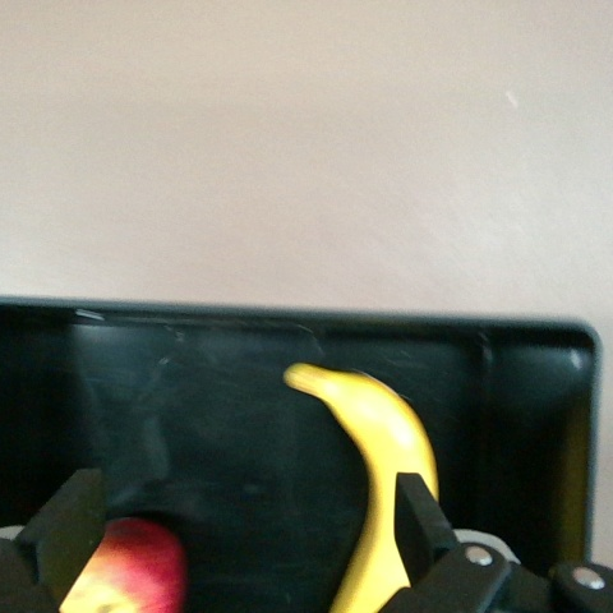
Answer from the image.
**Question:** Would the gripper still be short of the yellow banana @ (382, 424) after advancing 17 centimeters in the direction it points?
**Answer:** No

